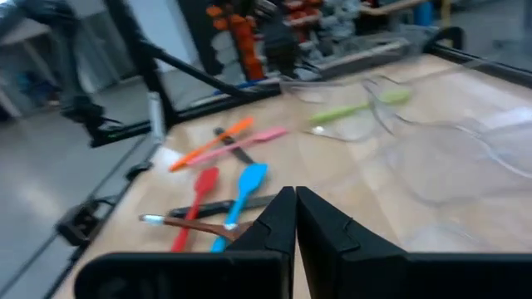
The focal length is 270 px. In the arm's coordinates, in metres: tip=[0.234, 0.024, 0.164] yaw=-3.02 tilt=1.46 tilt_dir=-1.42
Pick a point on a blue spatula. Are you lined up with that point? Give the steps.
Blue spatula: pixel (252, 177)
Spot straight below the gripper: below the picture
Gap right in the picture ≈ -0.082 m
Gap up in the picture ≈ 0.262 m
Picture right, in the arm's axes = (cos(yaw), sin(yaw)) = (cos(-3.02), sin(-3.02)) = (-0.993, -0.121)
Picture up, in the arm's axes = (-sin(yaw), cos(yaw)) = (0.121, -0.993)
Move = gap right * picture right + gap up * picture up = -0.082 * (-0.993, -0.121) + 0.262 * (0.121, -0.993) = (0.113, -0.250) m
Target = tip + move = (0.234, 0.024) + (0.113, -0.250) = (0.347, -0.226) m
Length of the move = sqrt(0.113^2 + (-0.250)^2) = 0.274 m
Lined up (within 0.02 m)? 0.274 >= 0.02, so no
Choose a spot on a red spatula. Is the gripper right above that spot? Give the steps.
Red spatula: pixel (208, 178)
Spot straight below the gripper: below the picture
Gap right in the picture ≈ -0.158 m
Gap up in the picture ≈ 0.284 m
Picture right, in the arm's axes = (cos(yaw), sin(yaw)) = (cos(-3.02), sin(-3.02)) = (-0.993, -0.121)
Picture up, in the arm's axes = (-sin(yaw), cos(yaw)) = (0.121, -0.993)
Move = gap right * picture right + gap up * picture up = -0.158 * (-0.993, -0.121) + 0.284 * (0.121, -0.993) = (0.191, -0.263) m
Target = tip + move = (0.234, 0.024) + (0.191, -0.263) = (0.425, -0.239) m
Length of the move = sqrt(0.191^2 + (-0.263)^2) = 0.325 m
Lined up (within 0.02 m)? 0.325 >= 0.02, so no
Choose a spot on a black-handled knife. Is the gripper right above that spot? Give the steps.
Black-handled knife: pixel (217, 208)
Spot straight below the gripper: below the picture
Gap right in the picture ≈ -0.133 m
Gap up in the picture ≈ 0.213 m
Picture right, in the arm's axes = (cos(yaw), sin(yaw)) = (cos(-3.02), sin(-3.02)) = (-0.993, -0.121)
Picture up, in the arm's axes = (-sin(yaw), cos(yaw)) = (0.121, -0.993)
Move = gap right * picture right + gap up * picture up = -0.133 * (-0.993, -0.121) + 0.213 * (0.121, -0.993) = (0.158, -0.195) m
Target = tip + move = (0.234, 0.024) + (0.158, -0.195) = (0.392, -0.171) m
Length of the move = sqrt(0.158^2 + (-0.195)^2) = 0.251 m
Lined up (within 0.02 m)? 0.251 >= 0.02, so no
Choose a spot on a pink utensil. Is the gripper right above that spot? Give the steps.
Pink utensil: pixel (276, 132)
Spot straight below the gripper: below the picture
Gap right in the picture ≈ -0.039 m
Gap up in the picture ≈ 0.415 m
Picture right, in the arm's axes = (cos(yaw), sin(yaw)) = (cos(-3.02), sin(-3.02)) = (-0.993, -0.121)
Picture up, in the arm's axes = (-sin(yaw), cos(yaw)) = (0.121, -0.993)
Move = gap right * picture right + gap up * picture up = -0.039 * (-0.993, -0.121) + 0.415 * (0.121, -0.993) = (0.089, -0.407) m
Target = tip + move = (0.234, 0.024) + (0.089, -0.407) = (0.323, -0.383) m
Length of the move = sqrt(0.089^2 + (-0.407)^2) = 0.417 m
Lined up (within 0.02 m)? 0.417 >= 0.02, so no
